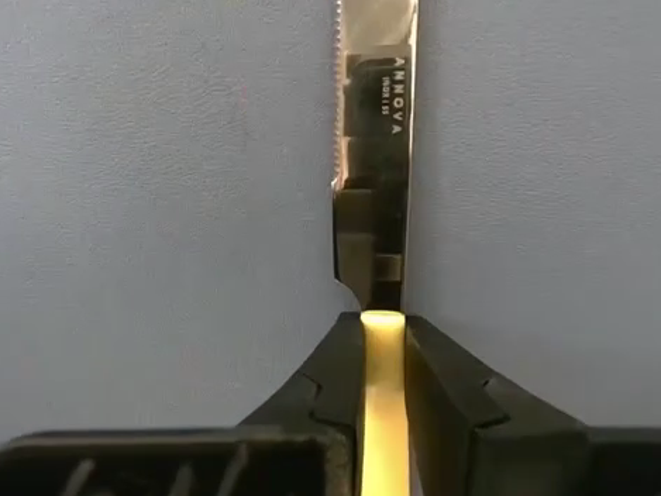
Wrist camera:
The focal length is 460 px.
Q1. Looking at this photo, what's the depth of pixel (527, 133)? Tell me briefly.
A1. Somewhere near 8.3 cm.

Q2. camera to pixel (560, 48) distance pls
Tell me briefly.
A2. 7.8 cm.

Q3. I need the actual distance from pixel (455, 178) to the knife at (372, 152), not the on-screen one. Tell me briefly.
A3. Approximately 1.7 cm.

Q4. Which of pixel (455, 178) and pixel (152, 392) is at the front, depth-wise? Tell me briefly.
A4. Pixel (455, 178), it seems.

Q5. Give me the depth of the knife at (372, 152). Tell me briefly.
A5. 8.8 cm, roughly.

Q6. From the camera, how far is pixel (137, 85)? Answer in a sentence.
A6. That's 8.5 cm.

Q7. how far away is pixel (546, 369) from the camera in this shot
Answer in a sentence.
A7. I'd estimate 9.8 cm.

